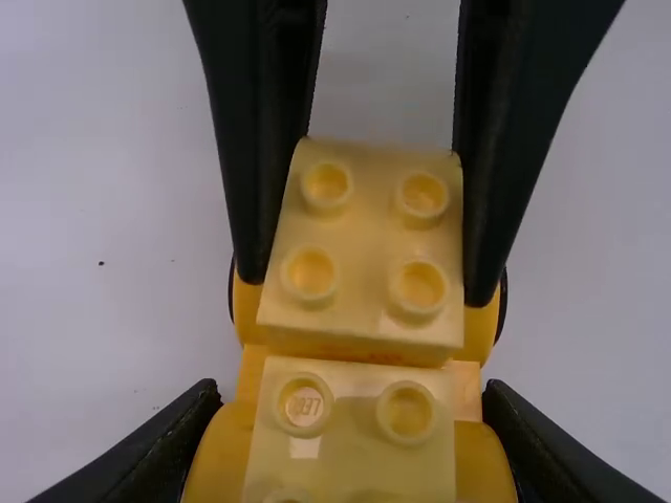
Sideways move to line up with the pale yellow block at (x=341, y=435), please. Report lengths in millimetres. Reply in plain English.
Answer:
Maybe 1 millimeter left.
